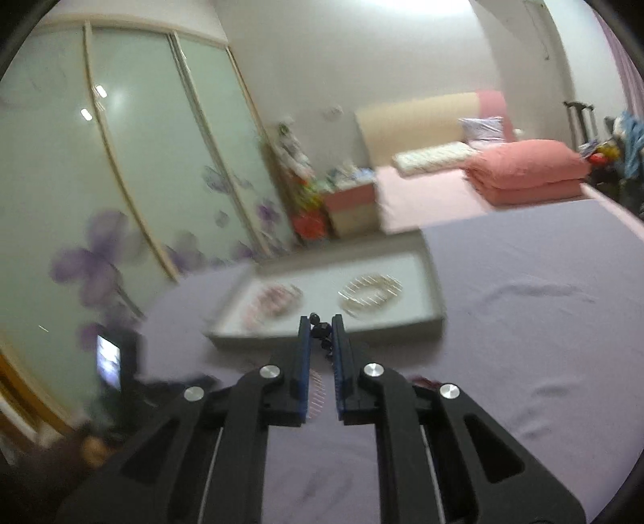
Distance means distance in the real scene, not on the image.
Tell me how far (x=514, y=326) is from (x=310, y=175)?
2.152 m

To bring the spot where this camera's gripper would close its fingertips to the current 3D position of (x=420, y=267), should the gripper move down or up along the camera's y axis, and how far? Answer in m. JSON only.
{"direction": "up", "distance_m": 0.029}

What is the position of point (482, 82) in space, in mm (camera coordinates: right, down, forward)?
(1466, -1633, 1426)

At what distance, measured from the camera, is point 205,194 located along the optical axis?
52.53 inches

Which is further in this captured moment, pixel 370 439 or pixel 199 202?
pixel 199 202

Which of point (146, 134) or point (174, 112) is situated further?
point (174, 112)

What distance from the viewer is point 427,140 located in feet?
5.959

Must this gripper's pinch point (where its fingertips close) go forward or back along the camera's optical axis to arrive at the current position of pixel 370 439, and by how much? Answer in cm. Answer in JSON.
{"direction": "forward", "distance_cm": 4.3}

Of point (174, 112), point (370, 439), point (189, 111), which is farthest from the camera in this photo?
point (189, 111)

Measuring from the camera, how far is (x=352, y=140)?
203.3cm

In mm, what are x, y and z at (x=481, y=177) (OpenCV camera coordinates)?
(858, -458, 1064)

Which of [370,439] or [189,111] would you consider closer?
[370,439]

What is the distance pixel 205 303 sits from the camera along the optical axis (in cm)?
48.9

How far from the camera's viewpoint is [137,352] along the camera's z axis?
167 mm

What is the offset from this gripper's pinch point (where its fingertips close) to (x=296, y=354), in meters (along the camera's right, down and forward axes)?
(-0.010, -0.002, -0.041)

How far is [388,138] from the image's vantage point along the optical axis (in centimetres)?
189.5

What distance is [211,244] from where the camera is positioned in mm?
1335

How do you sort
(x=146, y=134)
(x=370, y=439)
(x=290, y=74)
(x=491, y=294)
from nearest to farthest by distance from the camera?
1. (x=370, y=439)
2. (x=491, y=294)
3. (x=146, y=134)
4. (x=290, y=74)

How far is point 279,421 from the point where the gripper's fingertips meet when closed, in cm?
6.9

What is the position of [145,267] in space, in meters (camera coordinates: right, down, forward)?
(-0.734, 0.019, 0.849)

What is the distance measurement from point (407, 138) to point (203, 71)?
176.6 cm

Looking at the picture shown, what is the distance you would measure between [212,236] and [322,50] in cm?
186.8

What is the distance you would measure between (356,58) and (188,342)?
2.342m

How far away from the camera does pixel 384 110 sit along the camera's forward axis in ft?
5.855

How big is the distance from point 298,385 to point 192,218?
136.5cm

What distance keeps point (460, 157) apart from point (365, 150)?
87.6 cm

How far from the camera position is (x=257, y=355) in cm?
30.9
